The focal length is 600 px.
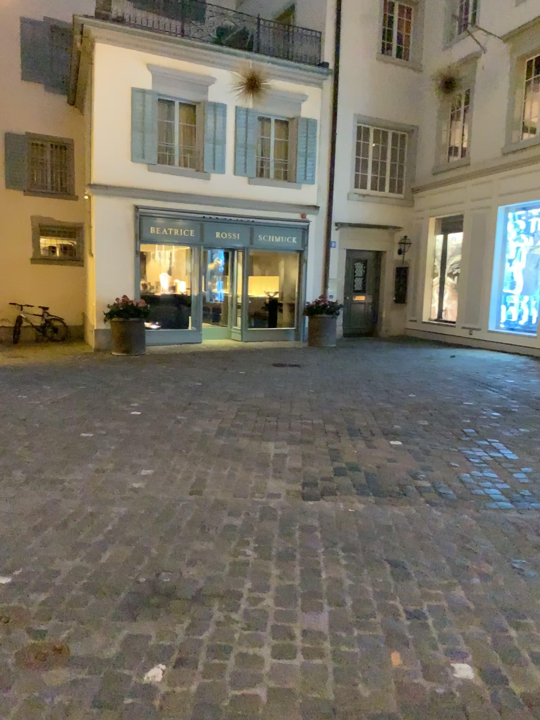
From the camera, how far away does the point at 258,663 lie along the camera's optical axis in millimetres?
1992

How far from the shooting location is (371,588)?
2.54m

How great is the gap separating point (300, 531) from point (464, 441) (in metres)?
2.29

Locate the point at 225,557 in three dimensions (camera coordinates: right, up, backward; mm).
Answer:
(-206, -963, -2809)

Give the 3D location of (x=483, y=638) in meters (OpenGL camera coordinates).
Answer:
(0.78, -1.04, -2.18)

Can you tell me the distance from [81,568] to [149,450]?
1.91 metres

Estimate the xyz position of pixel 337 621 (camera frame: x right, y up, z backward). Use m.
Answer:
(0.26, -1.02, -2.26)

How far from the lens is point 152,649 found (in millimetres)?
2068

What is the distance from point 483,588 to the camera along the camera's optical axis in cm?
256

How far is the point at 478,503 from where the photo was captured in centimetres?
359

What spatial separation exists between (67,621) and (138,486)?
5.06ft

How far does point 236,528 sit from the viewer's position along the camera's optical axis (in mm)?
3143

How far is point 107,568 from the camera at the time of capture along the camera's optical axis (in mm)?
2662

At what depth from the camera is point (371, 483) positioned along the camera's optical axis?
3.90 metres

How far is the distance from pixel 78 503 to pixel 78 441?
134 cm

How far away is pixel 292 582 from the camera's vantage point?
2572 mm
